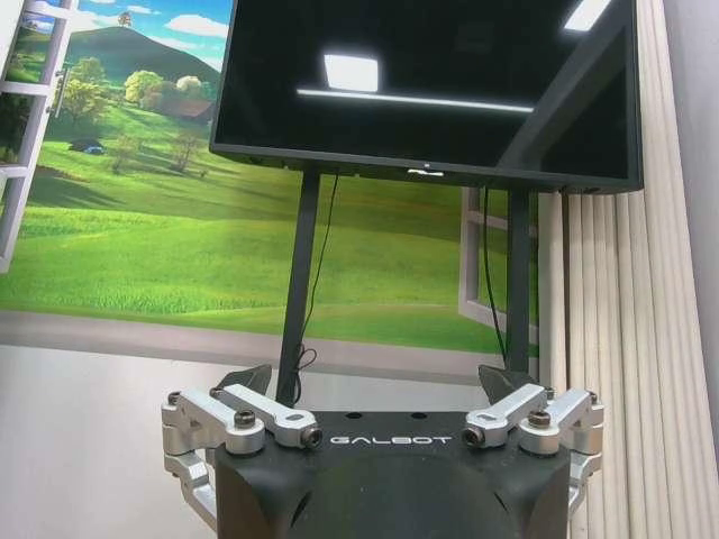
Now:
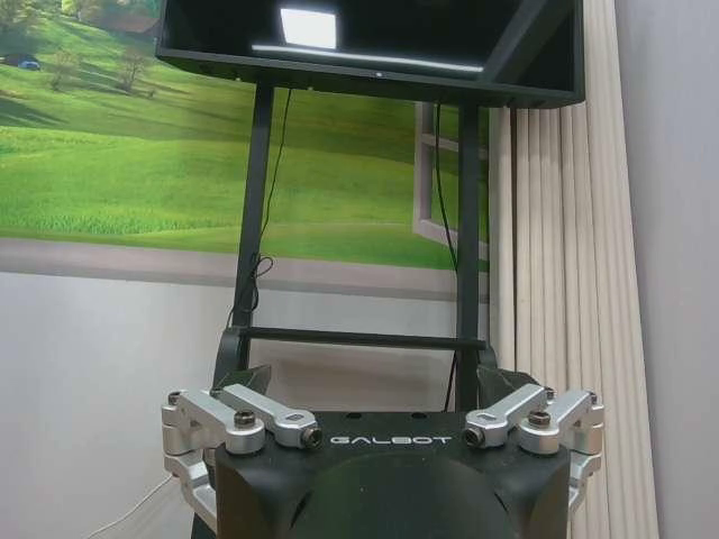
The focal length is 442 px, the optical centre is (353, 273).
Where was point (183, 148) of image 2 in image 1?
[231, 228]
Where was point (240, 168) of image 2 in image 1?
[286, 248]
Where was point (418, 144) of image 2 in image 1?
[464, 222]
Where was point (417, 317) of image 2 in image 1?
[462, 403]
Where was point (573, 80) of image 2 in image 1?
[627, 168]
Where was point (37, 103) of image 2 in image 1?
[99, 186]
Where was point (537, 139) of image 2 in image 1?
[591, 224]
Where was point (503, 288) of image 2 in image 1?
[556, 382]
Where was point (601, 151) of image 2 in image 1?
[661, 234]
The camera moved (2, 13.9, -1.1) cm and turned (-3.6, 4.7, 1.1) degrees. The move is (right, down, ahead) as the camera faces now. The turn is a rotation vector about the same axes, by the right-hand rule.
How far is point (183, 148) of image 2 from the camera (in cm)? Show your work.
In image 1: (231, 228)
Lens distortion: small
Corrected for the turn = (231, 228) rotated by (3.6, -4.7, -1.1) degrees = (189, 201)
Shift in y = 201 - 148 = 53 px
Pixels from centre = 201 - 273 = -72 px
Depth = (focal length * move down - pixels from centre * move ahead) / shift = (442 * 13.9 - (-72) * (-1.1)) / 53 = (6143.8 - 79.2) / 53 = 6064.6 / 53 = 114.4 cm
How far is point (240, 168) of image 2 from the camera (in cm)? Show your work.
In image 1: (286, 248)
Lens distortion: small
Corrected for the turn = (286, 248) rotated by (3.6, -4.7, -1.1) degrees = (247, 221)
Shift in y = 221 - 168 = 53 px
Pixels from centre = 221 - 273 = -52 px
Depth = (focal length * move down - pixels from centre * move ahead) / shift = (442 * 13.9 - (-52) * (-1.1)) / 53 = (6143.8 - 57.2) / 53 = 6086.6 / 53 = 114.8 cm
